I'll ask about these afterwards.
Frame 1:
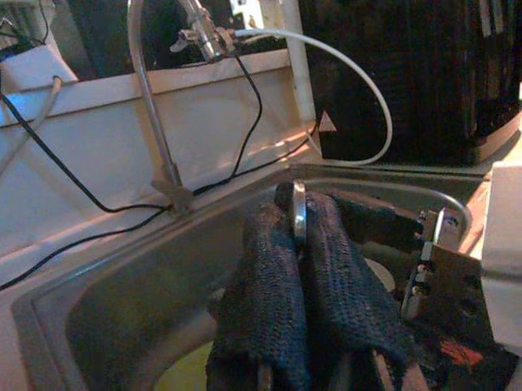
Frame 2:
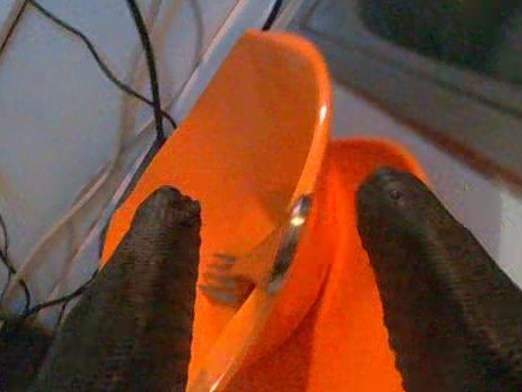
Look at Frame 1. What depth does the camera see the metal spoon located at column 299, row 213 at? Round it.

About 0.09 metres.

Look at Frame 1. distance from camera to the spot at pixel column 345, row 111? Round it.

The depth is 0.60 metres.

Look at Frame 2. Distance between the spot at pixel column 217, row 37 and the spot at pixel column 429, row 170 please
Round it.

0.32 metres

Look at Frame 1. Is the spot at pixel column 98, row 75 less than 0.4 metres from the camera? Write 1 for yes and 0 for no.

0

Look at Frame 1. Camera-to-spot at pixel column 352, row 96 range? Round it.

0.58 metres.

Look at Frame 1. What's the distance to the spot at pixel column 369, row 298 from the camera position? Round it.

Close to 0.06 metres.

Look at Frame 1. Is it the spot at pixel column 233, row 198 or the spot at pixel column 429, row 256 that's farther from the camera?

That's the spot at pixel column 233, row 198.

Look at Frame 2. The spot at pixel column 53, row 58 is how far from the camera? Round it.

Looks like 0.41 metres.

